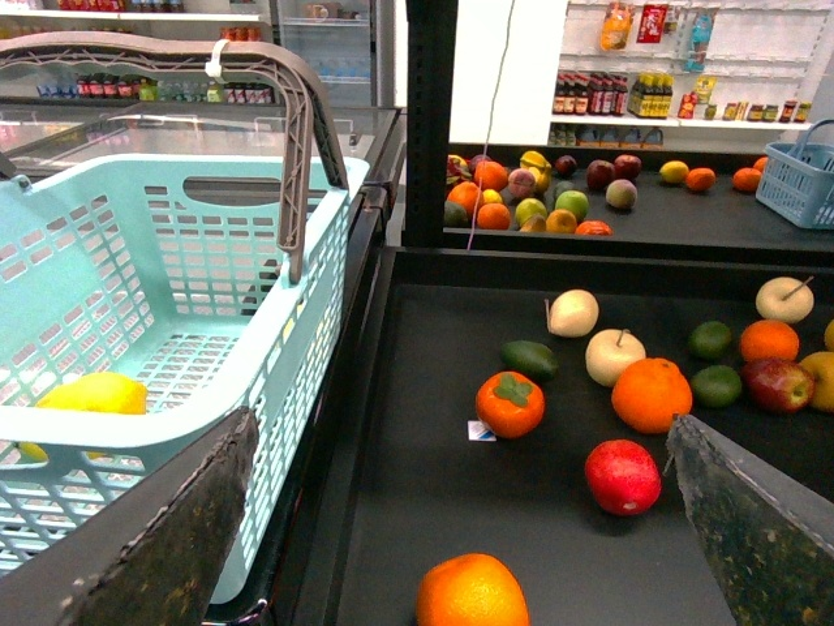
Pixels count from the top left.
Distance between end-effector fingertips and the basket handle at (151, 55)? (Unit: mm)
About 299 millimetres.
